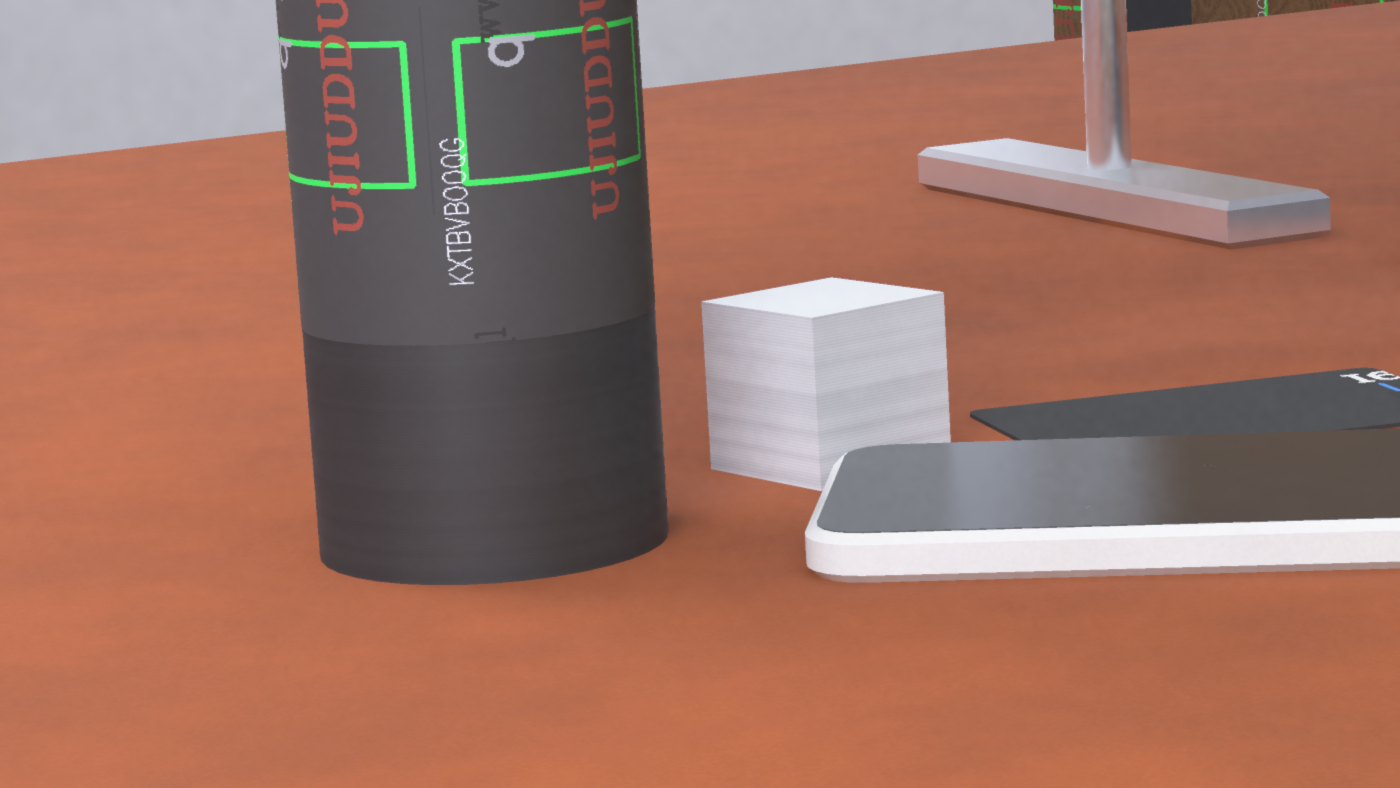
direct distance pixel [701, 470]–the cube near [822, 376] (centimeters): 4
pixel [377, 466] depth (centimeters): 61
the card near [1214, 408] z distance from camera (centimeters): 71
farther one between pixel [76, 87] and pixel [701, 470]: pixel [76, 87]
front-most of pixel [1234, 395], pixel [631, 222]: pixel [631, 222]
